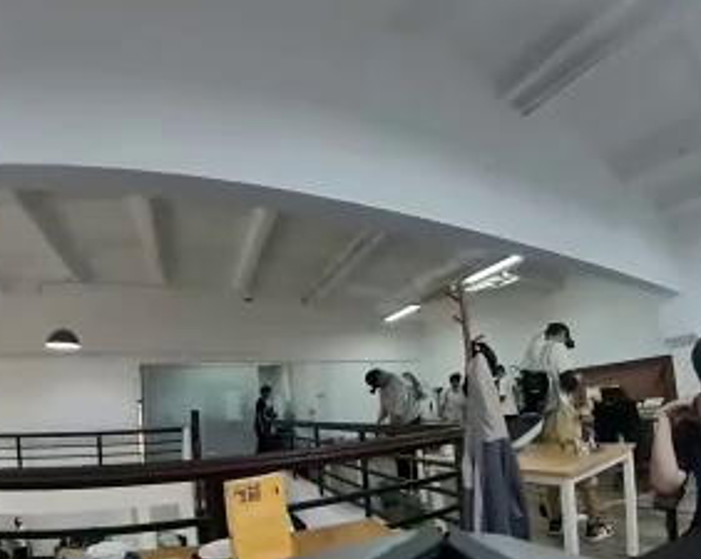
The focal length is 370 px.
Of the point at (645, 535) and the point at (152, 334), the camera is closer to the point at (645, 535).
In the depth comparison of the point at (553, 100) and the point at (682, 378), the closer one is the point at (553, 100).
Measured from the camera, the point at (627, 547) is 1.62 m away.
